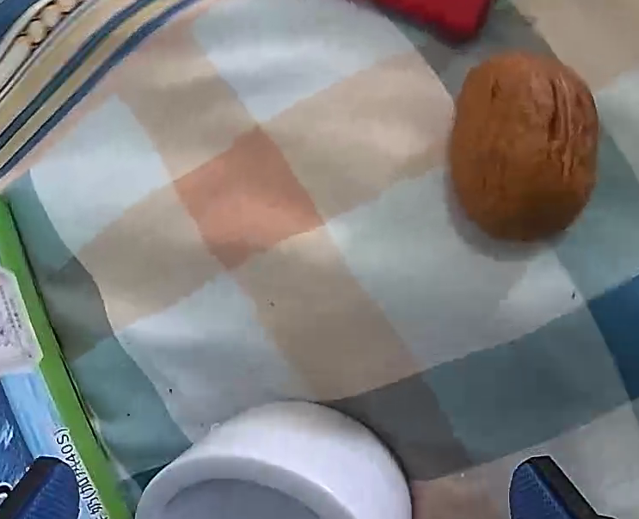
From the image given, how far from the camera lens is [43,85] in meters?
0.186

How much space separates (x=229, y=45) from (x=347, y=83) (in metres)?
0.044

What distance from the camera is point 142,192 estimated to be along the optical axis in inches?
7.07

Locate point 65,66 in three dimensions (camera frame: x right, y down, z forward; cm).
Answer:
(-10.1, -8.0, 18.2)

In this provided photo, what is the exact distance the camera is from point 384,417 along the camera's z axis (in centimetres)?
16.2

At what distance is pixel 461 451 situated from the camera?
155 millimetres

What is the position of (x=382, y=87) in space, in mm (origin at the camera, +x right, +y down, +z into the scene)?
(20, -54, 155)

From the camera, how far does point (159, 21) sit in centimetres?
16.9

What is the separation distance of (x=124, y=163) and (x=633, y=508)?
218 millimetres

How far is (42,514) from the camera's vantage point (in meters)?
0.084

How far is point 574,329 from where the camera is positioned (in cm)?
14.3

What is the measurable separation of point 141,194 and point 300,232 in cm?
6.2

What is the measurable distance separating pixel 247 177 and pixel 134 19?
78 mm

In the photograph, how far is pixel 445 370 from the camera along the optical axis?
15.5 cm

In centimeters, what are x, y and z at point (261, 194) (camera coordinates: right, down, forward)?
(-1.9, -2.1, 16.7)

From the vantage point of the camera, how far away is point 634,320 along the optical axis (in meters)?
0.136

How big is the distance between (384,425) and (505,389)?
0.135ft

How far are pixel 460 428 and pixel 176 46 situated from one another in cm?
16.1
